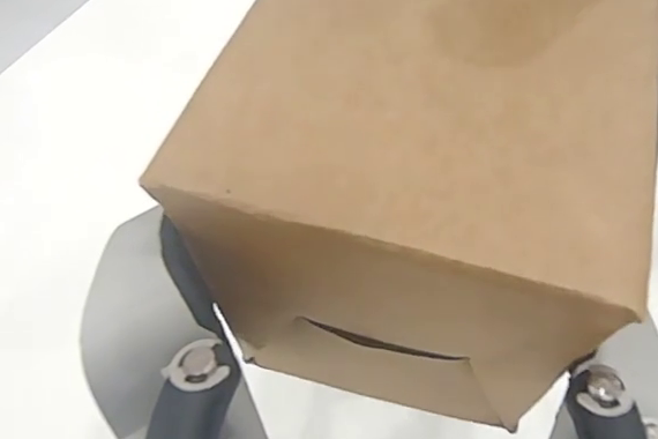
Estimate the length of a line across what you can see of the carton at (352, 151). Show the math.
Actual size ~ 8.1 cm
Edges: (184, 109), (651, 226)
Size in the image = sqrt((651 - 184)**2 + (226 - 109)**2) = 481 px
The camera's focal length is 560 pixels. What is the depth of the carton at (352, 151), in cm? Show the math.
Distance = focal length * actual size / size in the image = 560 * 8.1 / 481 = 9.4 cm
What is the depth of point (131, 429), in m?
0.090
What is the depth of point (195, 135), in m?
0.092
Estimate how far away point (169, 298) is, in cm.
9.2
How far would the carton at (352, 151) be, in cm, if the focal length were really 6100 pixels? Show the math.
Distance = focal length * actual size / size in the image = 6100 * 8.1 / 481 = 102.7 cm
